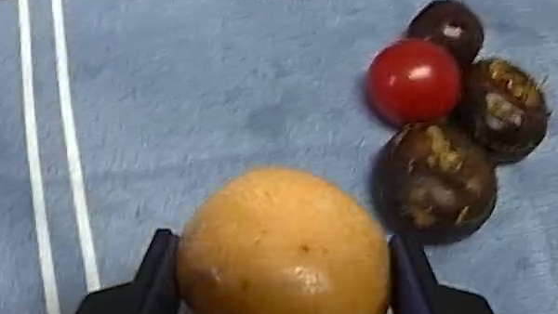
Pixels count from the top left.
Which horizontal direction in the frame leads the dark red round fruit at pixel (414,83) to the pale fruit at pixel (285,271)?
Left.

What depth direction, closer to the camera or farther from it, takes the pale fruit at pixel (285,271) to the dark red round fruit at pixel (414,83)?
Farther.

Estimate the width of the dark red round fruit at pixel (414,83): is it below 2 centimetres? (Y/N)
N.

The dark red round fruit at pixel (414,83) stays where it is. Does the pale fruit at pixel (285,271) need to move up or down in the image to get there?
Up.

